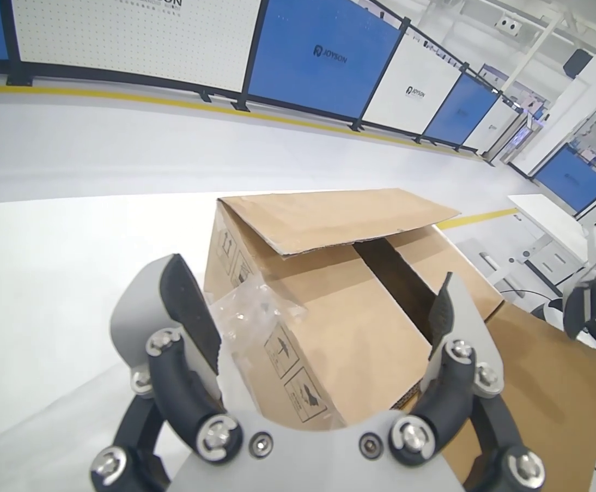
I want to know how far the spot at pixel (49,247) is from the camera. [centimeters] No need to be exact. 33 cm.
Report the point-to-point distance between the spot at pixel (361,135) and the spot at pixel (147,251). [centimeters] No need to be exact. 327 cm.
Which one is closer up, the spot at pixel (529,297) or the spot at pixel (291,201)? The spot at pixel (291,201).
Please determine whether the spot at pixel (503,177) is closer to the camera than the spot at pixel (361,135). No.
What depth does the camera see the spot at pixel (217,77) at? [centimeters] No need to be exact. 214 cm.
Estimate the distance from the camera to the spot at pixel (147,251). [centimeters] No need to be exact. 38 cm.
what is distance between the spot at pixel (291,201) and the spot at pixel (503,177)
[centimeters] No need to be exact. 631 cm.
